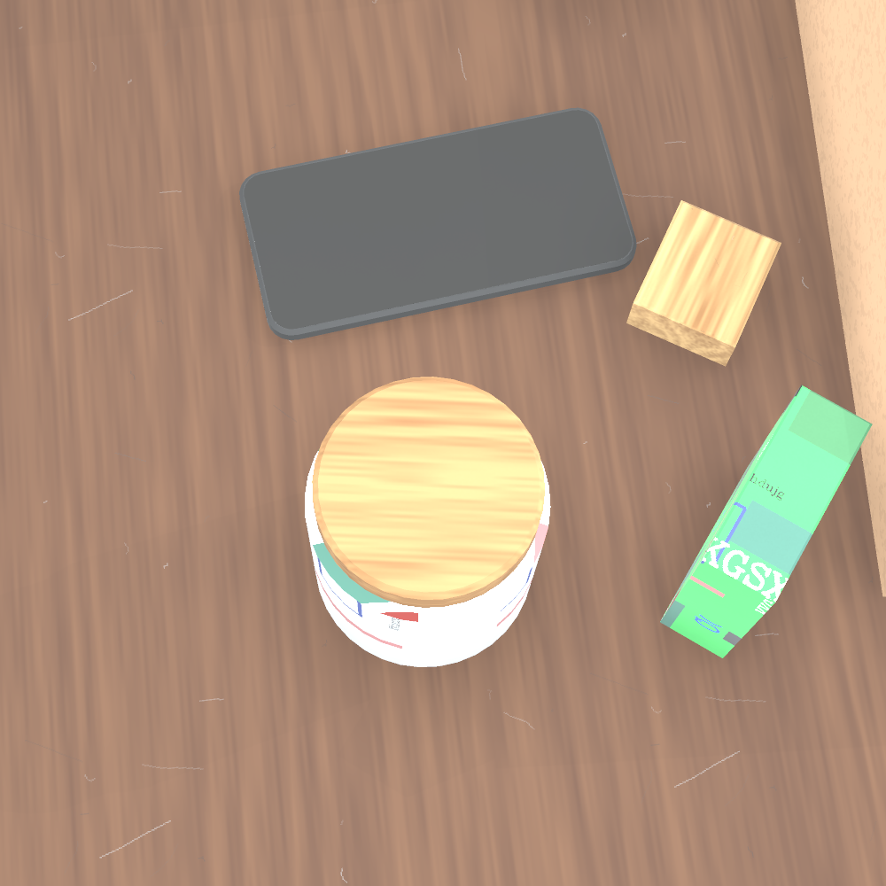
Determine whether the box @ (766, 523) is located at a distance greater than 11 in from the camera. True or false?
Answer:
true
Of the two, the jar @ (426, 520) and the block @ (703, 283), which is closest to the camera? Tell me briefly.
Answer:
It's the jar.
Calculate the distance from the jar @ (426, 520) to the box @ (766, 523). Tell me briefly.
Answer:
About 4.3 in apart.
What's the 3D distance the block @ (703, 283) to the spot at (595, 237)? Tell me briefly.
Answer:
Around 1.9 in.
